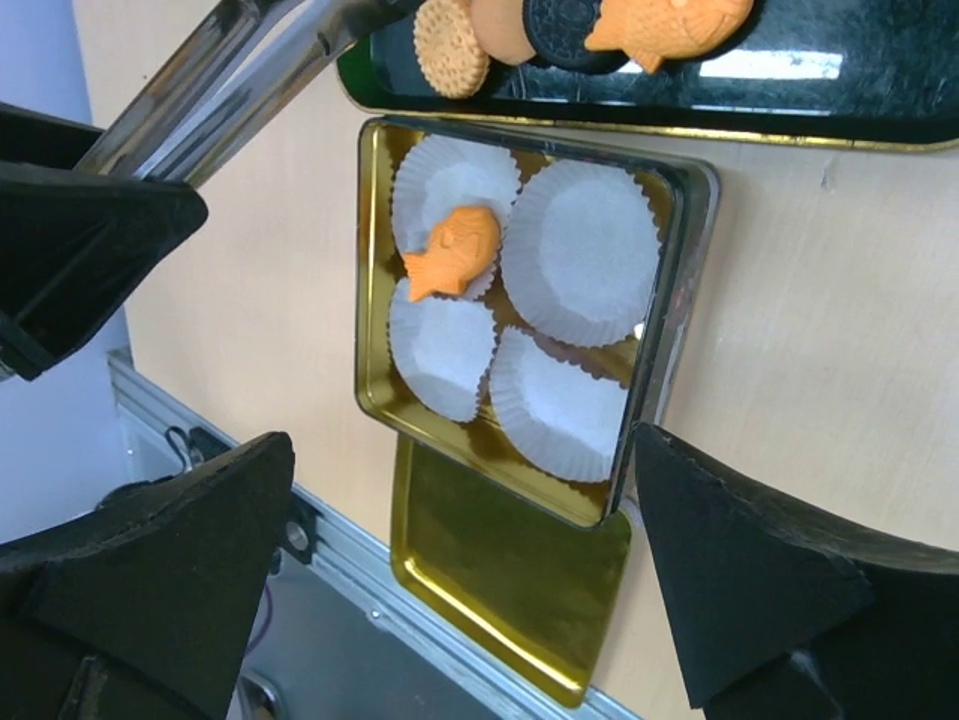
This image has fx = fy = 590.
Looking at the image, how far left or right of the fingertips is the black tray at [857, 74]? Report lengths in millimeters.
right 141 mm

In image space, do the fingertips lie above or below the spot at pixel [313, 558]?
above

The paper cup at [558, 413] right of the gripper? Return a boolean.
true

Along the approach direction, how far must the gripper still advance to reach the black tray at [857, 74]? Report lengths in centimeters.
13.3 cm

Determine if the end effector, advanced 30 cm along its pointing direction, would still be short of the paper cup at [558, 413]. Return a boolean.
false

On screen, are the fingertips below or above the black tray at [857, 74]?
below

